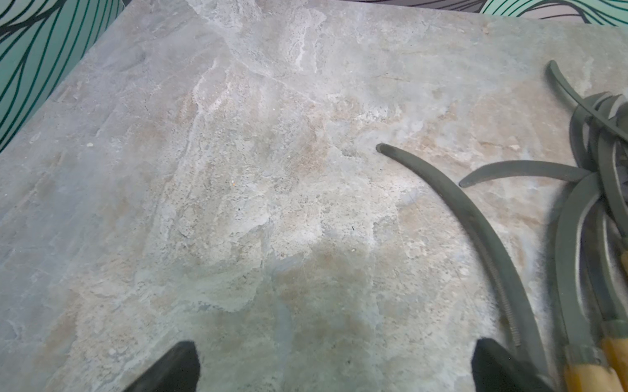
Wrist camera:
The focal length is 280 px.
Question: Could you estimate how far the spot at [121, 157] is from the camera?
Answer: Approximately 216 mm.

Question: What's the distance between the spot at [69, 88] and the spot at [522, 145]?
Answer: 388 mm or so.

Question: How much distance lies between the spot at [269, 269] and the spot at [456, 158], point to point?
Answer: They're about 162 mm apart.

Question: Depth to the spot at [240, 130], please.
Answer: 229 mm or so.

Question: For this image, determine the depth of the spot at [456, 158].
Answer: The depth is 214 mm.

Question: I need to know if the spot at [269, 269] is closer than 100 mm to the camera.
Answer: No.

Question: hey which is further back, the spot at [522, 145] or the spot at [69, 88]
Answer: The spot at [69, 88].

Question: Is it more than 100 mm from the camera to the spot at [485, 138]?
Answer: Yes.

